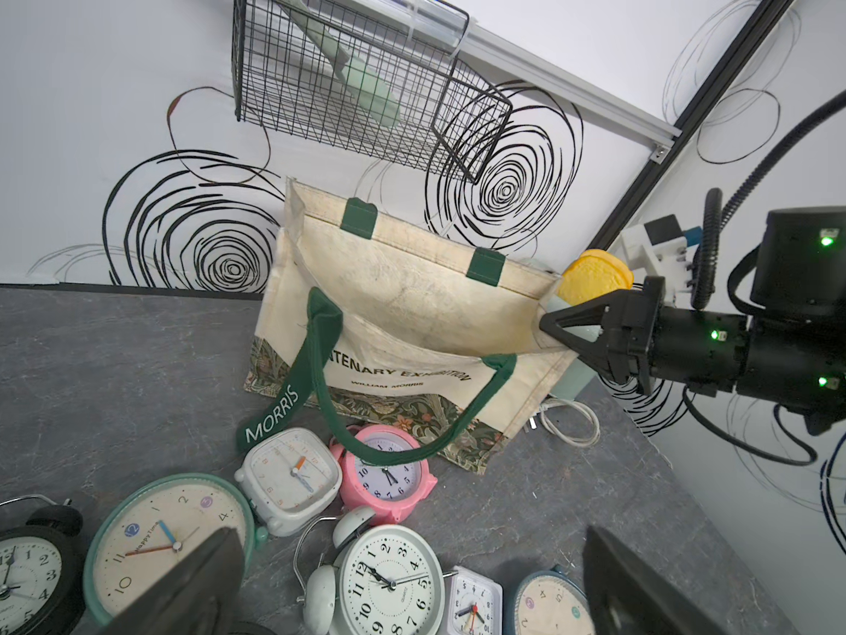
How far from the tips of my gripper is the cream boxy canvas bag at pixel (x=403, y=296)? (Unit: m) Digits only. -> 0.331
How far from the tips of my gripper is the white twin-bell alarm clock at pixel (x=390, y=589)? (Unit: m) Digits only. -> 0.306
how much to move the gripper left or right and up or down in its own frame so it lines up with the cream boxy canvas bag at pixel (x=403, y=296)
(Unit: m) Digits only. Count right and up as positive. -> [-0.010, -0.066]
